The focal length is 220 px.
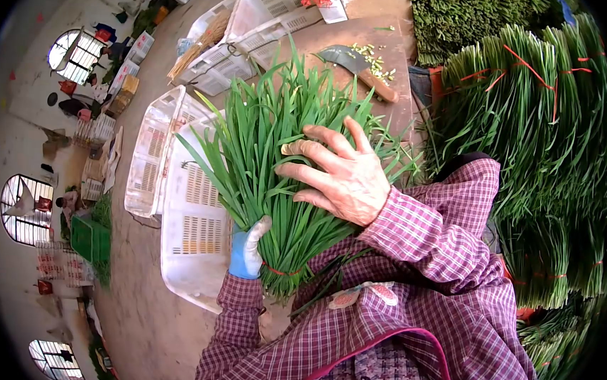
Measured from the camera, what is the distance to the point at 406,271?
37.3 centimetres

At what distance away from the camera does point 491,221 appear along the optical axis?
576 millimetres

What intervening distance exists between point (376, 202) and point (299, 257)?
193 mm

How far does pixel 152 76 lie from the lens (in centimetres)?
192.6

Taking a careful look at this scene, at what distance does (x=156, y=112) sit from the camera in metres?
1.100

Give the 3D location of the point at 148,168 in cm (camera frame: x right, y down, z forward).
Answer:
(-96.6, -12.3, 109.7)

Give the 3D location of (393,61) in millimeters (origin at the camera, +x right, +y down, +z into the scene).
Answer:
(221, -309, 429)

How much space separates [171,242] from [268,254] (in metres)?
0.625

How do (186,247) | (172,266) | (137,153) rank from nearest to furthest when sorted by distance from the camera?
(172,266), (186,247), (137,153)

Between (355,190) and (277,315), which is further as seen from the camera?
(277,315)

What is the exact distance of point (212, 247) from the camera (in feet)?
3.096

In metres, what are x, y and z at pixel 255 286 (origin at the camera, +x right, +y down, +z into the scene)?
(-0.087, 0.178, 0.364)

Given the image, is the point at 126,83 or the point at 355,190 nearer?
the point at 355,190

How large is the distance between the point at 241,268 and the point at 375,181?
0.857ft

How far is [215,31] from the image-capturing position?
3.126 ft

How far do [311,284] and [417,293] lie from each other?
0.247 metres

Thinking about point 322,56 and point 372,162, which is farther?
point 322,56

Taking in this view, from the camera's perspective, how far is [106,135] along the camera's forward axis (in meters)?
2.163

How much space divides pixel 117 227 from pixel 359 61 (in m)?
2.521

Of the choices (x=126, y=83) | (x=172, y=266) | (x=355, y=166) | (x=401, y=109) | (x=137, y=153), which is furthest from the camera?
(x=126, y=83)

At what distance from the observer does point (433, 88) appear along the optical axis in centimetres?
71.4

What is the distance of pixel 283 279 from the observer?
1.313 feet

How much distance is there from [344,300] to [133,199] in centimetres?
126.5
